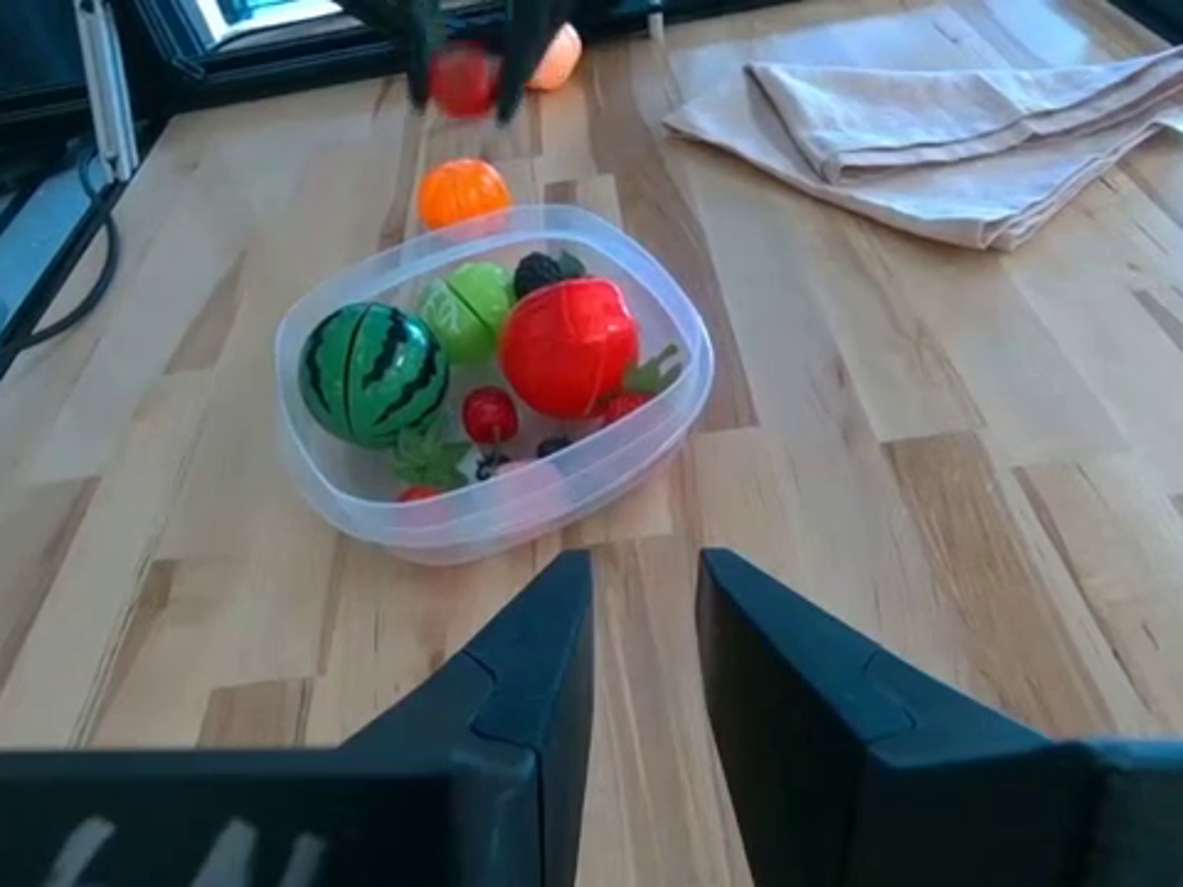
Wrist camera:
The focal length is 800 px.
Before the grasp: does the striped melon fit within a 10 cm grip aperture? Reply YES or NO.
YES.

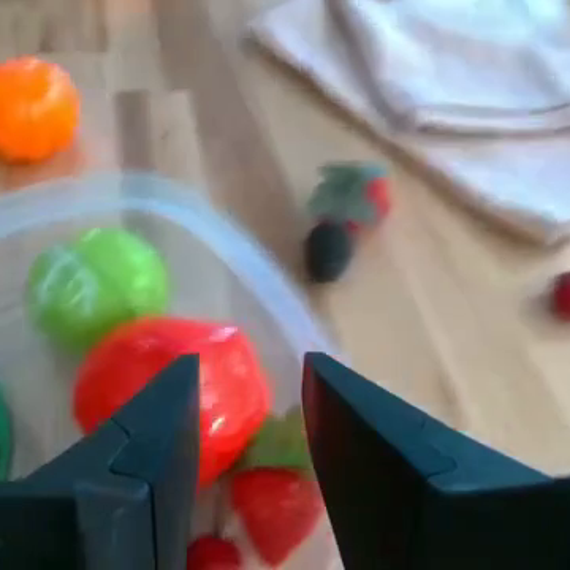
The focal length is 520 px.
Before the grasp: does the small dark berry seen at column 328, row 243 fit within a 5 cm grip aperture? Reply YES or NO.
YES.

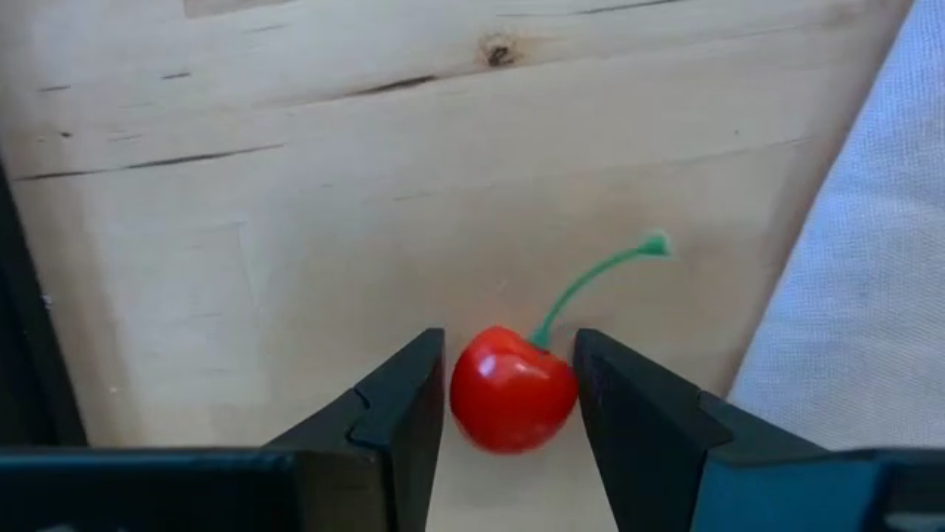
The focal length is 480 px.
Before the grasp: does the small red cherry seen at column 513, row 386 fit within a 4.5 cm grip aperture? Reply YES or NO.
YES.

